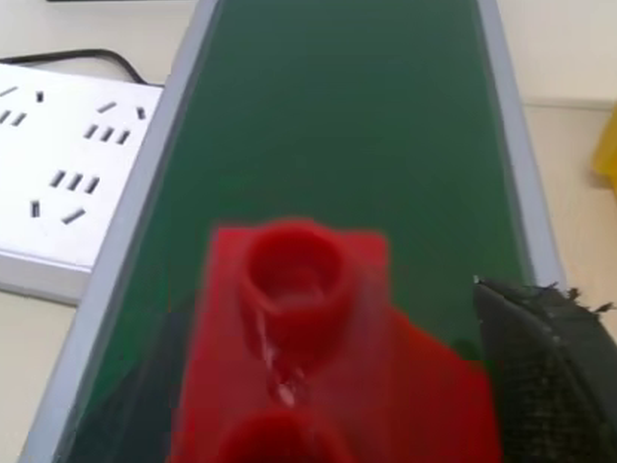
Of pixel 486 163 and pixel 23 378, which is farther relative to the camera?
pixel 23 378

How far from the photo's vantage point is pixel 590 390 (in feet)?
0.21

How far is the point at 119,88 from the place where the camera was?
0.23 metres

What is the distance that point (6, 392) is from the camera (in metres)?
0.18

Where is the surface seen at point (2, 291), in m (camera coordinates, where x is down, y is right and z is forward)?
(0.020, -0.105, 0.200)

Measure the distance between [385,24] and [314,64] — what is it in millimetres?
31

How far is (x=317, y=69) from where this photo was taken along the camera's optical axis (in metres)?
0.16

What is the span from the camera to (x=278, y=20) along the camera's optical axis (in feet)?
0.59

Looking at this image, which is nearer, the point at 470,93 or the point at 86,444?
the point at 86,444

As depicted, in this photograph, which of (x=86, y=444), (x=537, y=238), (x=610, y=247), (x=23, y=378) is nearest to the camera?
(x=86, y=444)

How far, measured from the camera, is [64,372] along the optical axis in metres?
0.10

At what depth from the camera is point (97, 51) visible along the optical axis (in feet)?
0.98

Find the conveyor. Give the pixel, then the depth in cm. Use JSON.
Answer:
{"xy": [342, 78], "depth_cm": 16.1}

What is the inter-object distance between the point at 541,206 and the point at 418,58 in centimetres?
6.1

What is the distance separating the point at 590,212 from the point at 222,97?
0.15 metres

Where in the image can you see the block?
(307, 436)

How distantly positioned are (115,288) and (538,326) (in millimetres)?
79

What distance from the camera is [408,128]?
0.15m

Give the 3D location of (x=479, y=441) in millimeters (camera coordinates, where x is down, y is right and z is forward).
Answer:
(28, 23, 76)
